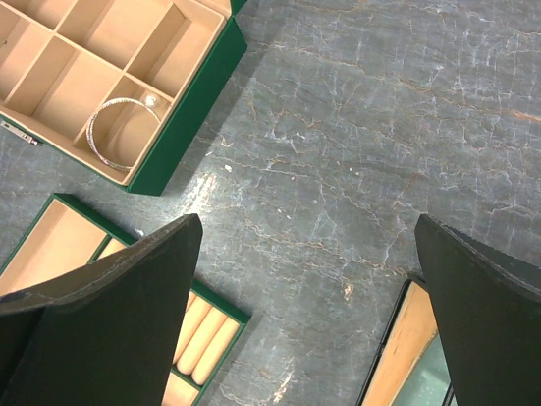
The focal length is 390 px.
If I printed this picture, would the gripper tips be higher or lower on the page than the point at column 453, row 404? higher
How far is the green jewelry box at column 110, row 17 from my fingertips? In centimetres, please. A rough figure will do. 36 cm
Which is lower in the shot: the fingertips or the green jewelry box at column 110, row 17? the fingertips
